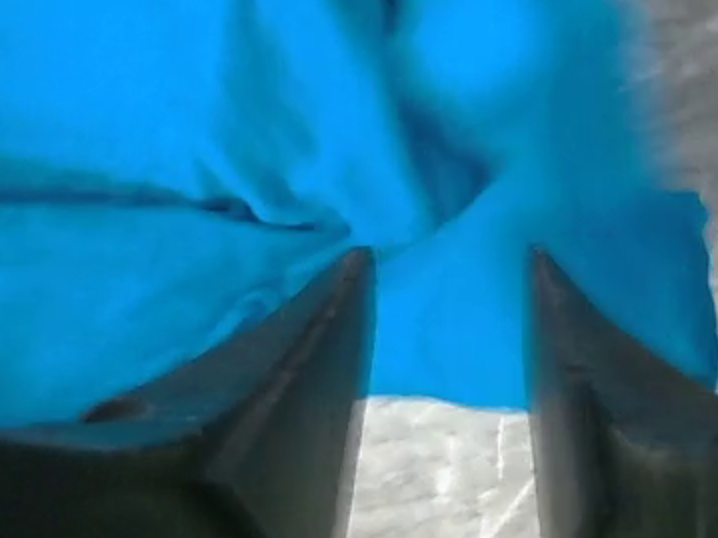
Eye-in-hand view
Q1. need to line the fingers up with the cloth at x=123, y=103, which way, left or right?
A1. Left.

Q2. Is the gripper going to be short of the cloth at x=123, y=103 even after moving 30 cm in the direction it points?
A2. No.

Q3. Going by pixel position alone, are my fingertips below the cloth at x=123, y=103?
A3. Yes.

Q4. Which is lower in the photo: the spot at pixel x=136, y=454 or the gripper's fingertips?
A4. The spot at pixel x=136, y=454.

